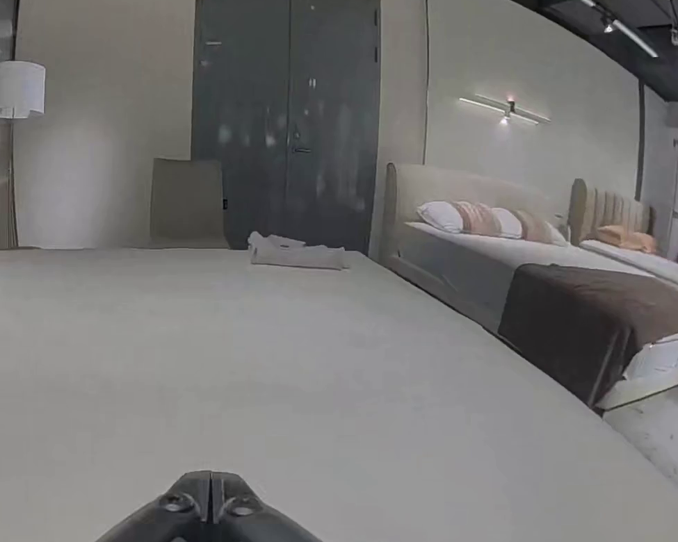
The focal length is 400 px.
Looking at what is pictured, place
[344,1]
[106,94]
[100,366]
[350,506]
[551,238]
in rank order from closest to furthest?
[350,506] → [100,366] → [106,94] → [344,1] → [551,238]

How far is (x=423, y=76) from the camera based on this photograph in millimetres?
3107

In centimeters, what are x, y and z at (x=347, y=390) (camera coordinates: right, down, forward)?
(1.6, 16.5, 54.4)

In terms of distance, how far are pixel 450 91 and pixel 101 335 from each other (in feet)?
11.20

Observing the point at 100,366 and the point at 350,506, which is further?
the point at 100,366

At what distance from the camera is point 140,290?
82.9cm

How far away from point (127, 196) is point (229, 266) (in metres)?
1.92

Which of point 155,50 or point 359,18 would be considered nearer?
point 155,50

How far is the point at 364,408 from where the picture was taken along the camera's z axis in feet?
1.65

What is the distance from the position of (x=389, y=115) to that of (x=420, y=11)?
102.7cm

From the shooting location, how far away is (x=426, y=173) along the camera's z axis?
10.290ft

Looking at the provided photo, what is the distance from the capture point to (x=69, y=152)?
2291 mm

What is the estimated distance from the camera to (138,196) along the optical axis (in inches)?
101.26

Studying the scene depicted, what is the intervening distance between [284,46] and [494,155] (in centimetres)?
206.0

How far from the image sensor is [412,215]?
121.62 inches

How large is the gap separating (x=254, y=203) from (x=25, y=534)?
2.84 metres

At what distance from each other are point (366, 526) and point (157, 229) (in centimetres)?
185.3

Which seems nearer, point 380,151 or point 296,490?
point 296,490

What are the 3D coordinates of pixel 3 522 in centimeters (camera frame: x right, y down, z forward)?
(-26.7, 21.5, 19.8)

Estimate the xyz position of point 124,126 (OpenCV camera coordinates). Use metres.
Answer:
(-1.456, -1.082, 2.414)

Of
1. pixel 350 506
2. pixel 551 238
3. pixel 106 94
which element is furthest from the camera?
pixel 551 238

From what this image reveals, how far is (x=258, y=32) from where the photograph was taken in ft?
8.53

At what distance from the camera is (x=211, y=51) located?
2521mm
